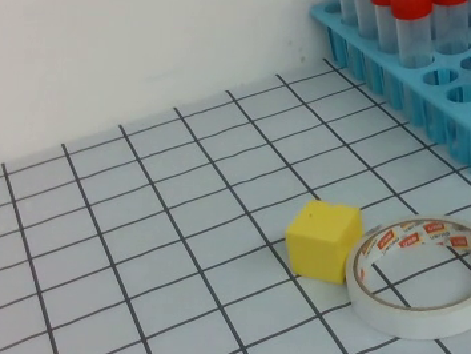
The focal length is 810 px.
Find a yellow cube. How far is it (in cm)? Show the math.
Location: (323, 232)
Edges: (314, 277), (329, 204)
Size in the image = √((329 − 314)² + (277 − 204)²) = 75 px
True size ≈ 4.6 cm
Depth = focal length × true size / size in the image = 810 × 4.6 / 75 = 49.7 cm
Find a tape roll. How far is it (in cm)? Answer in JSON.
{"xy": [418, 324], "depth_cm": 44.5}
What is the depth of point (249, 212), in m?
0.565
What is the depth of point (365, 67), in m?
0.694
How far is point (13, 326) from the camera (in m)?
0.493
